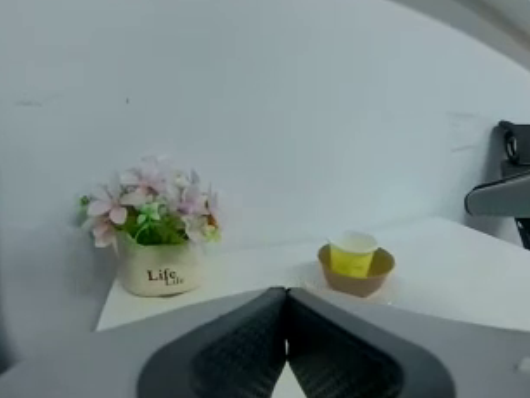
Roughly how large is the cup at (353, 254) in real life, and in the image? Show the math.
Real span ≈ 6.7 cm
Edge pixels: (353, 232), (353, 276)
Span in pixels = 276 − 232 = 44 px
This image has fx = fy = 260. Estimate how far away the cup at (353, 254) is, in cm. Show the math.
Depth = focal length × real span / span in pixels = 260 × 6.7 / 44 = 39.6 cm
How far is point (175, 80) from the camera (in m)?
0.416
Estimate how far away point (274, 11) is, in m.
0.459
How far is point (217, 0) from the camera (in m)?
0.417
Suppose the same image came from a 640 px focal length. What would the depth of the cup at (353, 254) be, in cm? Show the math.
Depth = focal length × real span / span in pixels = 640 × 6.7 / 44 = 97.5 cm
